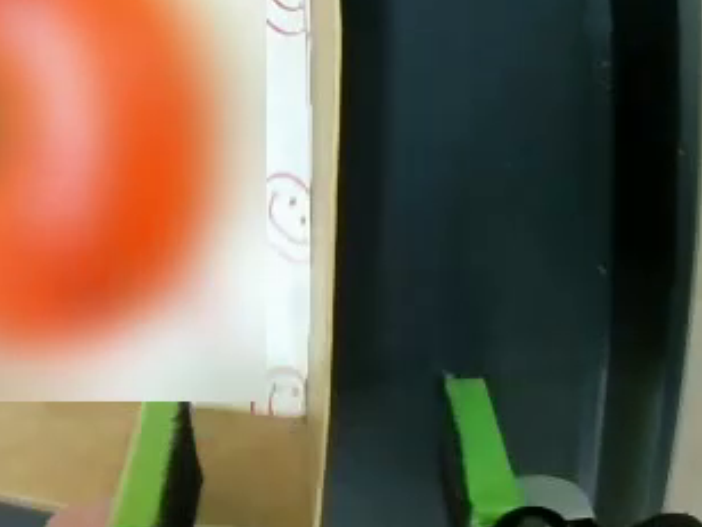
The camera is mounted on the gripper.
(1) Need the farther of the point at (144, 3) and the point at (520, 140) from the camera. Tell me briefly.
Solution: The point at (520, 140), by depth.
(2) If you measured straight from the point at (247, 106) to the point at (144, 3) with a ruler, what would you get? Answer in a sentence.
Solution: I get 0.024 m.
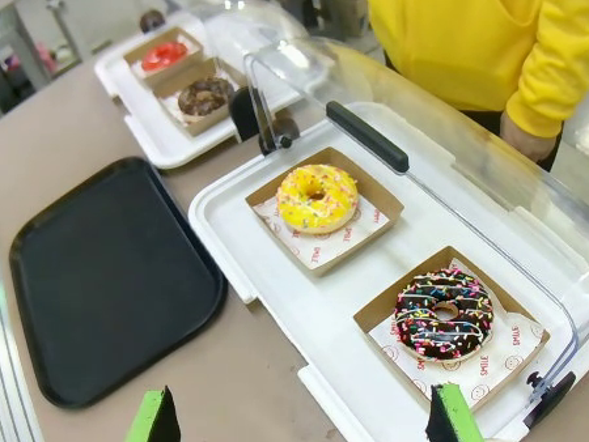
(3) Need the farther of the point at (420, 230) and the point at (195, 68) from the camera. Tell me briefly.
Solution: The point at (195, 68), by depth.
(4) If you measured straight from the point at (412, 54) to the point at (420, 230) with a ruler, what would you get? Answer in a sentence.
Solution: I get 0.309 m.
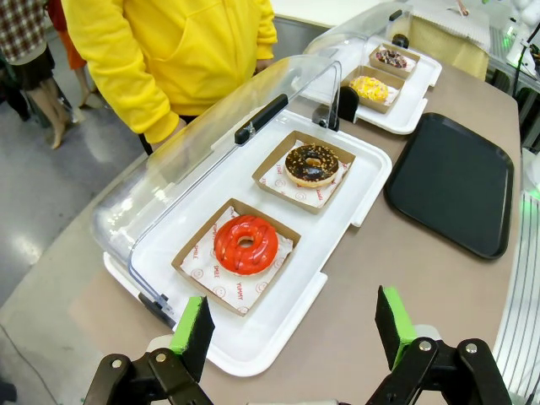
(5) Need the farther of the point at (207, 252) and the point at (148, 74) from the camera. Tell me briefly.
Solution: The point at (148, 74), by depth.
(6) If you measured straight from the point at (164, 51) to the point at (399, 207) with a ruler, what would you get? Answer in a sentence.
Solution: I get 0.537 m.
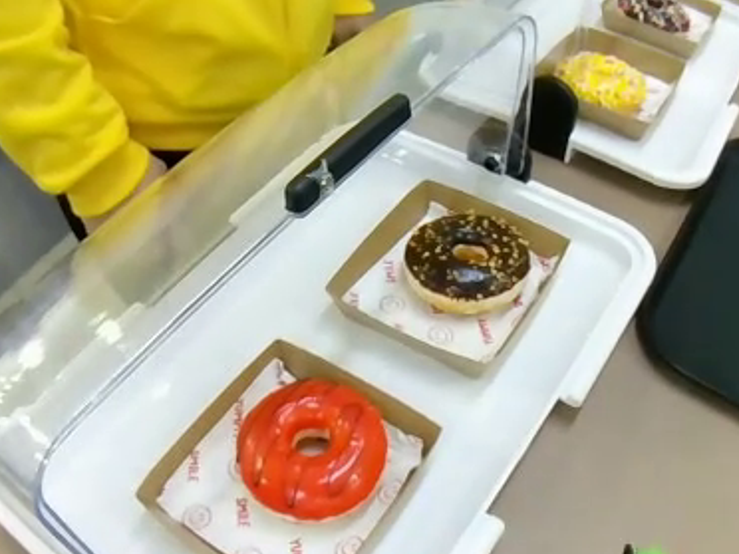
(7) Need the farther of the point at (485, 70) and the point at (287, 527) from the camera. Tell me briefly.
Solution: The point at (485, 70), by depth.
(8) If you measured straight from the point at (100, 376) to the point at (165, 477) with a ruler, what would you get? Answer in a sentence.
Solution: I get 0.172 m.
